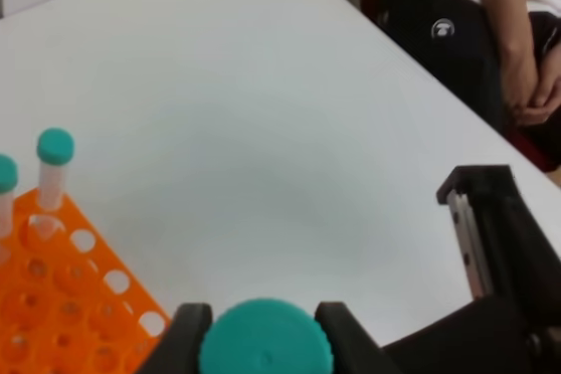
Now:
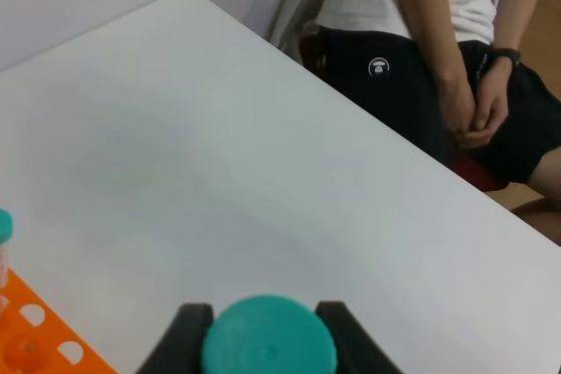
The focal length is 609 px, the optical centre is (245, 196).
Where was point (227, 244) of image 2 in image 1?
[275, 194]
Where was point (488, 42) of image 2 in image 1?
[559, 15]
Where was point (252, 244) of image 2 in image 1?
[300, 197]
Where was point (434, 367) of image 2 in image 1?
hidden
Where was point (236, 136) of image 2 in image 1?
[294, 85]
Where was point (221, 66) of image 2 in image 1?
[284, 11]
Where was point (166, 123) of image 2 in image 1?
[224, 64]
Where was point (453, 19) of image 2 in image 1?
out of view
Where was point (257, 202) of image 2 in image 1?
[309, 155]
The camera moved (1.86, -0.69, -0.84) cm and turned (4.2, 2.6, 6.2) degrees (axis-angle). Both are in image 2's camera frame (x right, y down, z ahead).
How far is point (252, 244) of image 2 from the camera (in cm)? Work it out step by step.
Same point in image 1: (300, 197)
Lens distortion: small
Corrected for the turn = (300, 197) rotated by (-4.2, -2.6, -6.2) degrees = (275, 237)
Disparity in x = 275 − 252 = 23 px
Pixels from centre = 275 − 245 = 30 px
Depth = (focal length × move right − pixels from centre × move ahead) ÷ disparity = (609 × 1.86 − 30 × (-0.84)) ÷ 23 = (1132.74 − (-25.2)) ÷ 23 = 1157.94 ÷ 23 = 50.3 cm
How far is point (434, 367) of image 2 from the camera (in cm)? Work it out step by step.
Same point in image 1: hidden, so can't triangulate
Depth ≈ 48.9 cm
